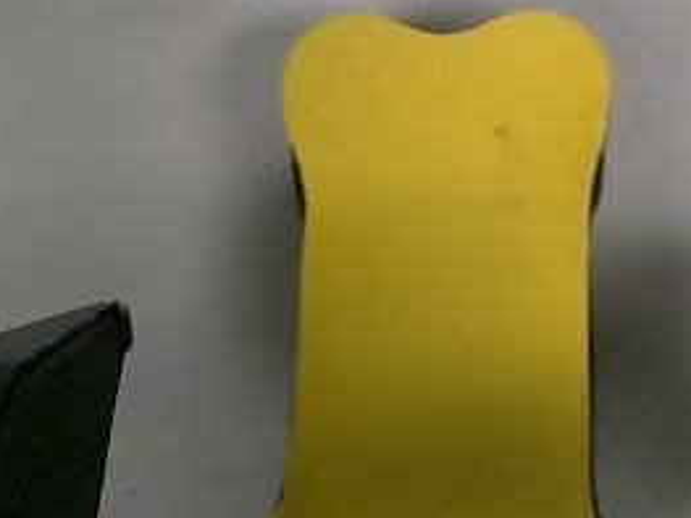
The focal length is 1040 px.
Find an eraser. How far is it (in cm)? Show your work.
Position in the image: (447, 364)
Opposite edges: (297, 368), (589, 364)
Size in the image = sqrt((589 - 297)^2 + (368 - 364)^2) = 292 px
True size ≈ 2.9 cm
Distance = focal length * true size / size in the image = 1040 * 2.9 / 292 = 10.3 cm
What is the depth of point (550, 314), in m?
0.10
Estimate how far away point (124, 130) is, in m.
0.12
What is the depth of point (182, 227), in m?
0.12
